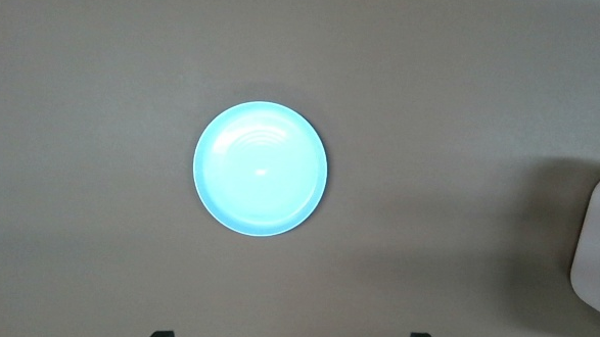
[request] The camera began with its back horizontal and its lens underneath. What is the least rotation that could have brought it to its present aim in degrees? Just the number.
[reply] 4
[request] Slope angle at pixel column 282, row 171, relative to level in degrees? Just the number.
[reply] 2
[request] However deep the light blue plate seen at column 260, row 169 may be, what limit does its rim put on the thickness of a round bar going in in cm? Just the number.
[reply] 17.1
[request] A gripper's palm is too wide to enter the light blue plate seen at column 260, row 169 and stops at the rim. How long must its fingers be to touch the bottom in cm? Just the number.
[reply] 1.0
